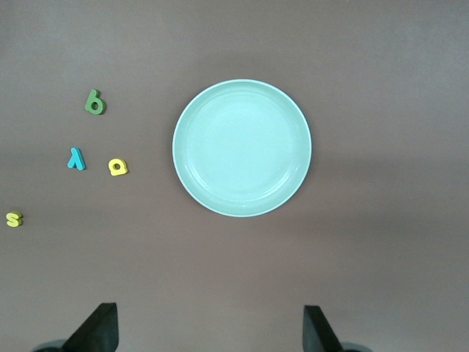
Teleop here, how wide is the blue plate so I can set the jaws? About 19.7 centimeters.
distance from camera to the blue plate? Depth: 47.1 centimeters.
